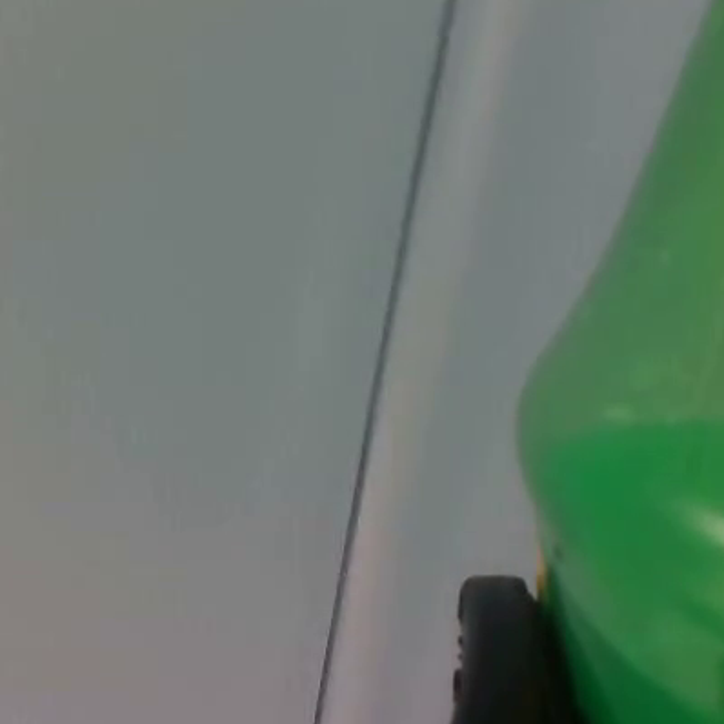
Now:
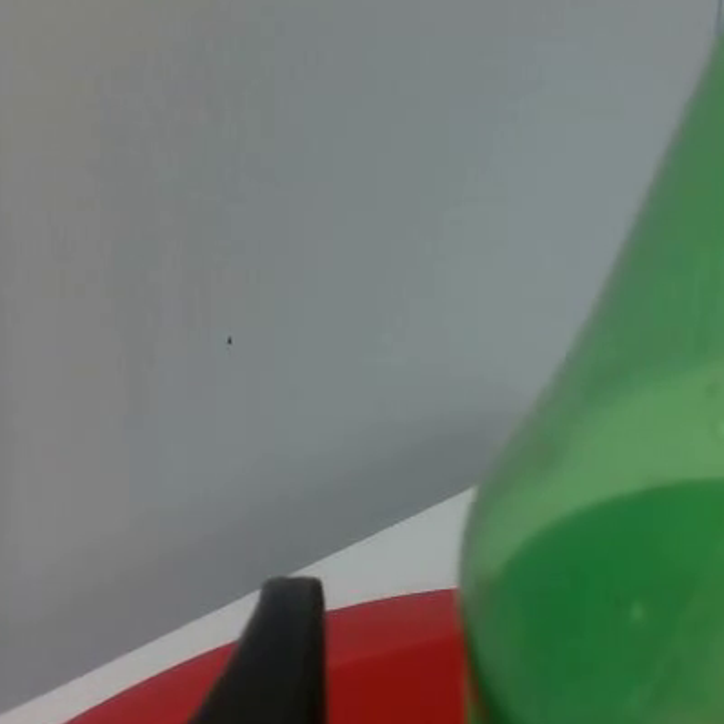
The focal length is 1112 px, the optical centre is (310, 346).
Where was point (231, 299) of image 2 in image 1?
out of view
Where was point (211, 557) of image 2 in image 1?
out of view
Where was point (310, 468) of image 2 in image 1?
out of view
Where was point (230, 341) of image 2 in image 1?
out of view
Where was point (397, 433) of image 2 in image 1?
out of view
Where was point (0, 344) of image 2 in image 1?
out of view
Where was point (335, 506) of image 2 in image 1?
out of view
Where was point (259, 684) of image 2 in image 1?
on the gripper
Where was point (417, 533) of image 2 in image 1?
out of view
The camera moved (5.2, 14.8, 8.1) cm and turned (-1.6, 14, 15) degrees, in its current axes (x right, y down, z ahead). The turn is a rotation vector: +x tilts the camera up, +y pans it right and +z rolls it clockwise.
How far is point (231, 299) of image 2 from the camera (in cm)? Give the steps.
Match in image 1: out of view, so can't triangulate
Depth by eye ≈ 36.3 cm
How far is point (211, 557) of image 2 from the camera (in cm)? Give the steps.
Match in image 1: out of view, so can't triangulate
Depth by eye ≈ 39.0 cm
